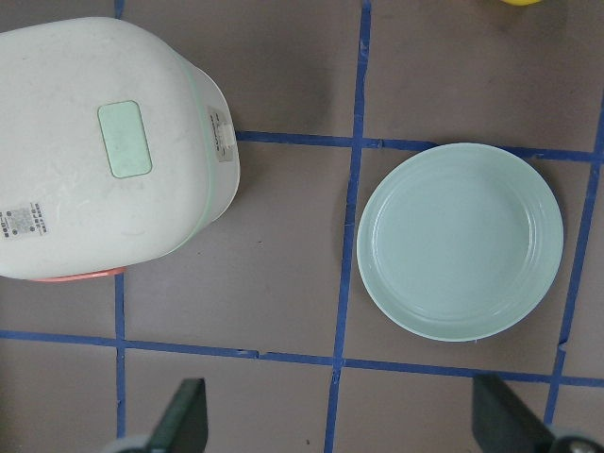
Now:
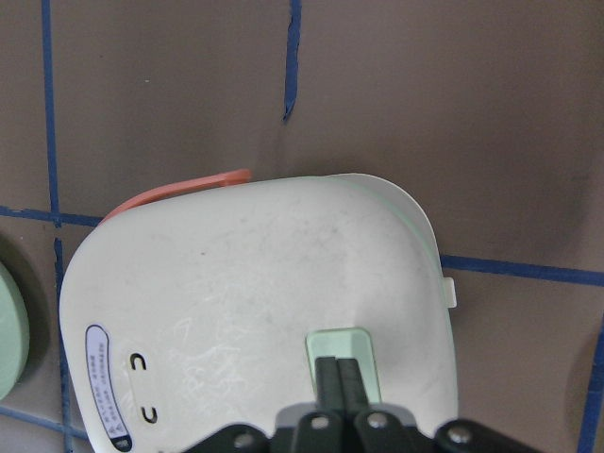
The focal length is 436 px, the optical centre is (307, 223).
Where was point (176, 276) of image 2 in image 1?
[4, 76]
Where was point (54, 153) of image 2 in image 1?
out of view
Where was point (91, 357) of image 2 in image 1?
out of view
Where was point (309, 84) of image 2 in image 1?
out of view
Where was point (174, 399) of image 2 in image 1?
[7, 168]
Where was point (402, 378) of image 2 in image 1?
[160, 133]
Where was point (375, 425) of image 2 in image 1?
on the gripper
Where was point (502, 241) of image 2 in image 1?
[282, 117]
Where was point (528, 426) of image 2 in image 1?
[308, 255]
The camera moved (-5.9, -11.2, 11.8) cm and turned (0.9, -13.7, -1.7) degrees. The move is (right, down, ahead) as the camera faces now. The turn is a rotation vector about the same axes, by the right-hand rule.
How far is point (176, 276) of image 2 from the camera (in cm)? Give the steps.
In image 1: (4, 76)
Lens distortion: small
With the camera's turn undone = (4, 76) rotated by (-0.9, 13.7, 1.7) degrees = (143, 94)
Parallax in y = 94 - 276 = -182 px
Pixels from centre = 94 - 223 = -129 px
Depth = (focal length * move down - pixels from centre * move ahead) / parallax = (436 * (-11.2) - (-129) * 11.8) / (-182) = (-4883.2 - (-1522.2)) / (-182) = -3361 / (-182) = 18.5 cm
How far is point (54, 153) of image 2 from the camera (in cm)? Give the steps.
In image 1: out of view, so can't triangulate
Depth ~ 42.6 cm
